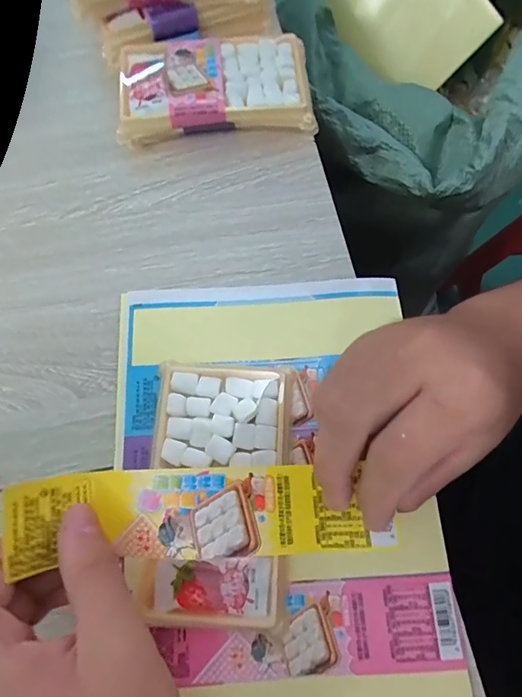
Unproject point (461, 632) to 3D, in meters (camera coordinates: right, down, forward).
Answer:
(0.101, 0.142, 0.214)

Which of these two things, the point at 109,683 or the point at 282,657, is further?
the point at 282,657

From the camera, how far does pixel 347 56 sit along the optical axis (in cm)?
44.8

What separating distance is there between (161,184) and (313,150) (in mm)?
114

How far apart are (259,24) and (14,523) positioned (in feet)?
1.29

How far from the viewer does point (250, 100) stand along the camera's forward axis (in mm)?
299

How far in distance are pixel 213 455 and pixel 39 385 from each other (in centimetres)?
11.5

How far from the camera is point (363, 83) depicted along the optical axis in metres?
0.43

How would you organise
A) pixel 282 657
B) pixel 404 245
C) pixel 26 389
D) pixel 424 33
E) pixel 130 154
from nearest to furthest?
pixel 282 657 < pixel 26 389 < pixel 130 154 < pixel 404 245 < pixel 424 33

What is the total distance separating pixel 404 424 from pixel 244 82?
26.8cm

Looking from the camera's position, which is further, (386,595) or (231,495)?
(386,595)

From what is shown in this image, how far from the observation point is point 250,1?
0.33 metres

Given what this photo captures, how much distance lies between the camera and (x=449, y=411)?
0.512 ft

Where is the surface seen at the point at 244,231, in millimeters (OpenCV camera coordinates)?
(-11, -79, 291)

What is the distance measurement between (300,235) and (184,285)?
85mm

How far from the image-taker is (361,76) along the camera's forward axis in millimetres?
429

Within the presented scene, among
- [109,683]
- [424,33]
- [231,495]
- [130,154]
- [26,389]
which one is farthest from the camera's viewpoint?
[424,33]

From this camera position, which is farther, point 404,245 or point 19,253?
point 404,245

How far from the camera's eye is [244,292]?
0.900 feet

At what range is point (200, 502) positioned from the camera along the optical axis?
0.19 meters

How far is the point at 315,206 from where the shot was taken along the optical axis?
0.30 metres

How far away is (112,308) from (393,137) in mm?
316

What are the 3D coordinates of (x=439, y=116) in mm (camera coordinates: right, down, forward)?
(175, -228, 420)
